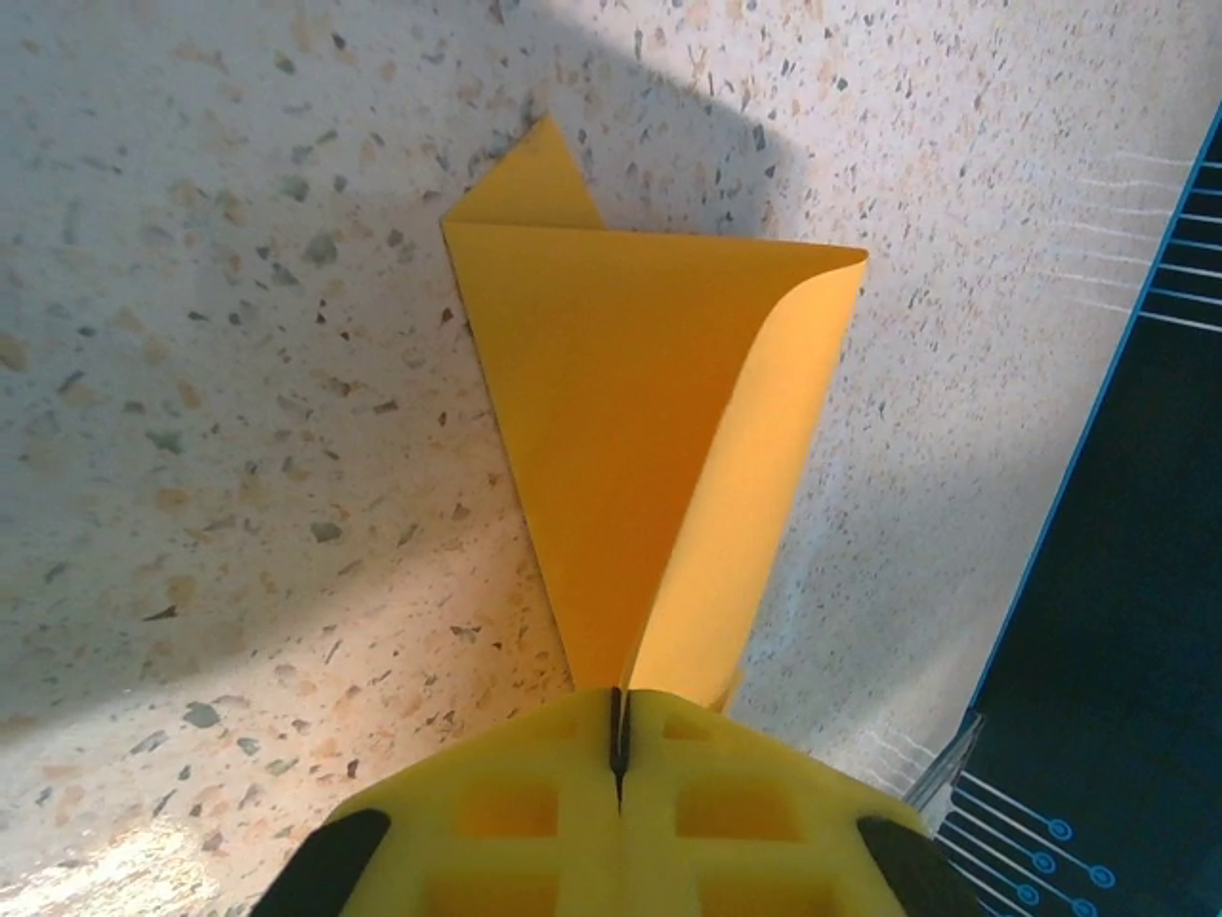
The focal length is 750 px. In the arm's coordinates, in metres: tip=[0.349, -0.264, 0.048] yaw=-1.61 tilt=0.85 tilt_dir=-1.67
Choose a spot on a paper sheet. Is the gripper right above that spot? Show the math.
Paper sheet: pixel (611, 421)
Spot straight below the gripper: (443, 601)
Gap right in the image ≈ 0.020 m
Gap up in the image ≈ 0.029 m
Image right, in the arm's axes = (cos(yaw), sin(yaw)) = (cos(-1.61), sin(-1.61)) = (-0.039, -0.999)
Image up, in the arm's axes = (-sin(yaw), cos(yaw)) = (0.999, -0.039)
Move = gap right * image right + gap up * image up = 0.020 * (-0.039, -0.999) + 0.029 * (0.999, -0.039) = (0.028, -0.021) m
Target = tip + move = (0.349, -0.264) + (0.028, -0.021) = (0.377, -0.285) m
Distance to move = sqrt(0.028^2 + (-0.021)^2) = 0.035 m
Lined up (within 0.02 m)? 0.035 >= 0.02, so no
